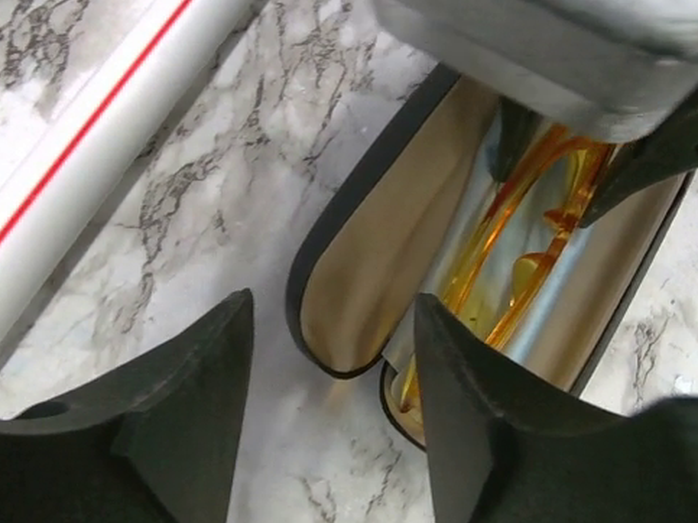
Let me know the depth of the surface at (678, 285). 24.7 cm
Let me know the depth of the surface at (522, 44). 5.9 cm
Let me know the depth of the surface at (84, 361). 18.3 cm
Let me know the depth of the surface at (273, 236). 20.5 cm
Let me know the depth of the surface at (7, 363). 17.7 cm
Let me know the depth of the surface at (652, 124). 6.4 cm
